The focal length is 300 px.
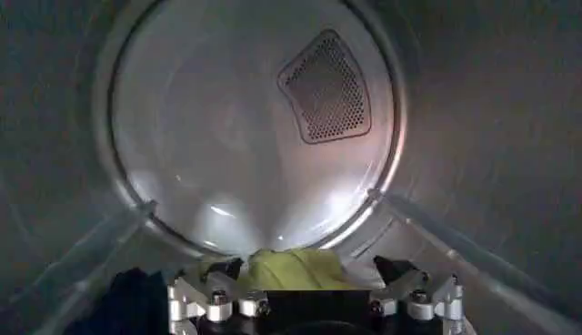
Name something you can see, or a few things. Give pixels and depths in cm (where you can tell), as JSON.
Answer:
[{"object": "olive garment", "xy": [296, 269]}, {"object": "dark navy garment", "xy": [128, 296]}, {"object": "perforated vent panel", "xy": [325, 88], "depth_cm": 64.3}]

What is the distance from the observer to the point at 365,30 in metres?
0.596

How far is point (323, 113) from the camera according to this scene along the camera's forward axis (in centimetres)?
66.1

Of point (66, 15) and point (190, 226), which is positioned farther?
point (190, 226)

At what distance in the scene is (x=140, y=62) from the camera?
56.1cm

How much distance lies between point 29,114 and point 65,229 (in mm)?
168

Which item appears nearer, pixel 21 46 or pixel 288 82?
pixel 21 46

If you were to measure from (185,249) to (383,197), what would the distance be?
44.8cm

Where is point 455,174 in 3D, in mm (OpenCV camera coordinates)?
(278, 5, 508)

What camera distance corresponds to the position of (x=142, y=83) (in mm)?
576

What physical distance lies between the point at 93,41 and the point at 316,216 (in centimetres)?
54.7

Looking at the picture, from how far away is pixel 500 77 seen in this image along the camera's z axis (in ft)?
1.268

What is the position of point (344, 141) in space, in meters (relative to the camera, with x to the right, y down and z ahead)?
(0.118, -0.067, 0.680)

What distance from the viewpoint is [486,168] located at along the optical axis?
43.6 centimetres

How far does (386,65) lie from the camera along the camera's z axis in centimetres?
61.8

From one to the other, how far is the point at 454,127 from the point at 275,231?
43.3cm

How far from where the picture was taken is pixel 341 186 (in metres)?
0.703
